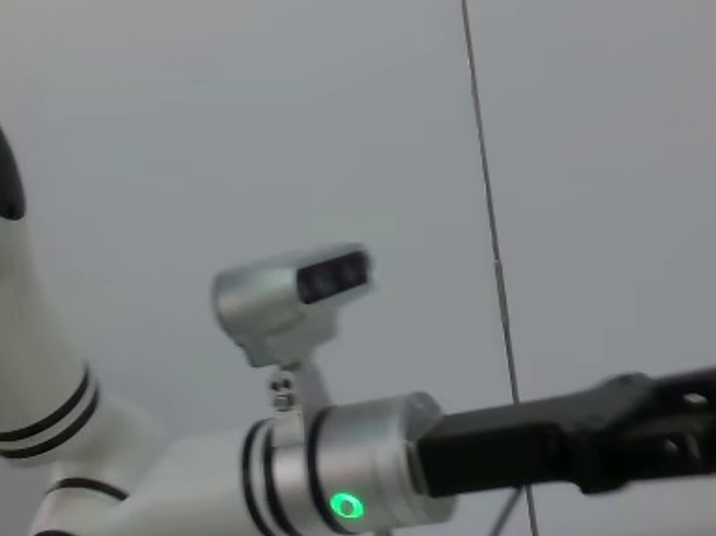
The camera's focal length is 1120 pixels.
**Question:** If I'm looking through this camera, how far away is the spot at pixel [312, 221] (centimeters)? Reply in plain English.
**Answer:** The depth at the spot at pixel [312, 221] is 79.9 cm.

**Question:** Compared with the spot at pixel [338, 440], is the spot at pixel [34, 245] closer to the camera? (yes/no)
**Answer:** no

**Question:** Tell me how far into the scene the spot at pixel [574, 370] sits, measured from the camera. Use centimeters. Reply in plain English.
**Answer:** From the viewpoint of this photo, the spot at pixel [574, 370] is 79.9 cm away.

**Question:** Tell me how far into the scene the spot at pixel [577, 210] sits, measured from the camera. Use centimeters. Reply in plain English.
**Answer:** The picture puts the spot at pixel [577, 210] at a depth of 79.4 cm.

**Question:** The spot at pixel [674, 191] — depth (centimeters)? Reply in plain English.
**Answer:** Seen from the camera, the spot at pixel [674, 191] lies at a depth of 79.4 cm.

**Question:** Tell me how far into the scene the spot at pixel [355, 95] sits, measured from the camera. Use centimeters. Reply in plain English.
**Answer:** The z-distance from the camera to the spot at pixel [355, 95] is 79.4 cm.

